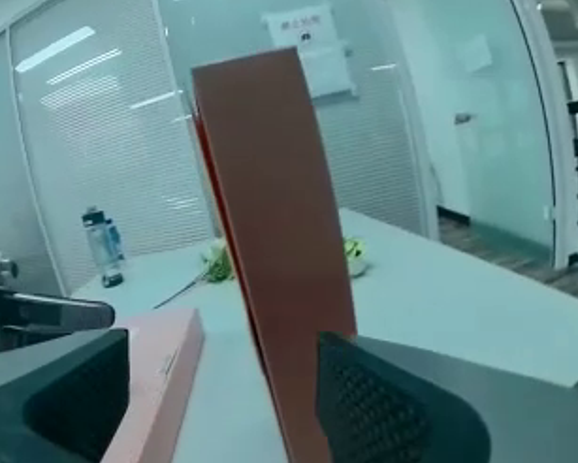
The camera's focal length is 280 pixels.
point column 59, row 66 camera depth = 113.9 cm
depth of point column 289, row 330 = 15.7 cm
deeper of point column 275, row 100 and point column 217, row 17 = Point column 217, row 17
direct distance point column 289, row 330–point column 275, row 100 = 12.2 cm
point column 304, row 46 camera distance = 122.3 cm
